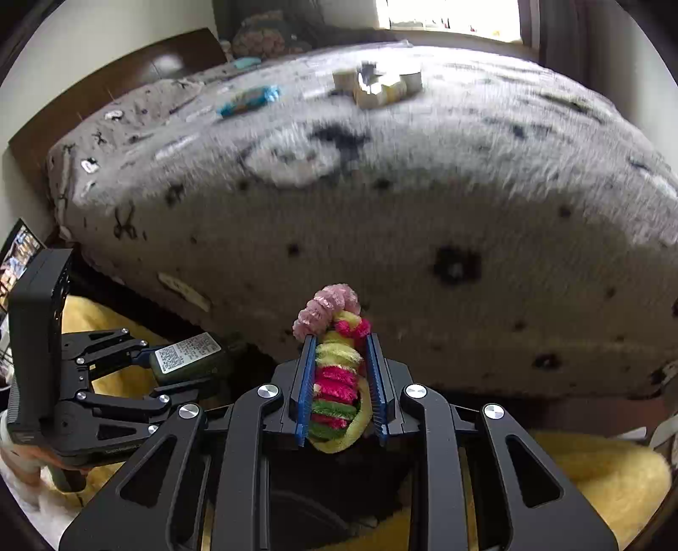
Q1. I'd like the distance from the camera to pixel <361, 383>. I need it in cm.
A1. 10.6 cm

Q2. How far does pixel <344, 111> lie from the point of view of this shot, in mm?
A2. 205 mm

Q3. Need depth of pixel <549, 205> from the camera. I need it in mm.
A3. 104 mm

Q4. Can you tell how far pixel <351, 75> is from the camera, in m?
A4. 0.271 m

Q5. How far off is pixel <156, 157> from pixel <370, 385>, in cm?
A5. 40.7 cm

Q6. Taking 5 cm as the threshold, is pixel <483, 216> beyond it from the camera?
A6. Yes

